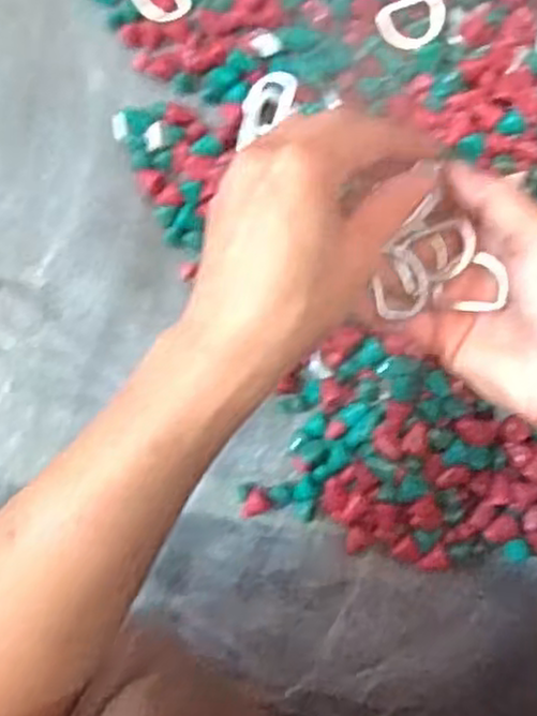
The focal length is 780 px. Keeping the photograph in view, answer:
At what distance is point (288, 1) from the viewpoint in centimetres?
42.9

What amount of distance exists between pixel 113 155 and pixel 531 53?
9.55 inches

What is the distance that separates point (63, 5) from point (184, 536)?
12.27 inches

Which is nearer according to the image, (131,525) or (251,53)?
(131,525)

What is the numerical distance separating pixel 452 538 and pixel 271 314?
214mm

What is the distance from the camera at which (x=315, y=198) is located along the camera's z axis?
0.901ft

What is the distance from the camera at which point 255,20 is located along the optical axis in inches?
17.06

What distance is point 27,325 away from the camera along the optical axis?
1.507 ft

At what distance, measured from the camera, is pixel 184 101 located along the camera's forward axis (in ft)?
1.47

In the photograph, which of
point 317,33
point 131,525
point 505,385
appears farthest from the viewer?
point 317,33

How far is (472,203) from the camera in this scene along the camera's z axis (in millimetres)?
316

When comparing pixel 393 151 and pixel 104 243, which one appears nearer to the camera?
pixel 393 151

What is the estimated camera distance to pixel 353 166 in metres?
0.29

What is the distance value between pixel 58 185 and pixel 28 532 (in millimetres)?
244

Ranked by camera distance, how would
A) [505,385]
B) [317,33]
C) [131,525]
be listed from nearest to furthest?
[131,525] < [505,385] < [317,33]

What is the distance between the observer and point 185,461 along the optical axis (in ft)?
0.93

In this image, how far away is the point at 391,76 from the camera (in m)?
0.41

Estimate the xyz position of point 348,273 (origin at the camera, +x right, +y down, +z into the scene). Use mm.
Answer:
(30, -31, 286)

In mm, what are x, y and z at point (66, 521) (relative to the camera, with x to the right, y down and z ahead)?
(-64, 52, 274)

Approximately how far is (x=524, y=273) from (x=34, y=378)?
27.9cm

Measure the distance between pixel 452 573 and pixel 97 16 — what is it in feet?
1.23

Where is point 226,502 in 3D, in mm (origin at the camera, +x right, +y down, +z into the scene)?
(-21, 79, 460)
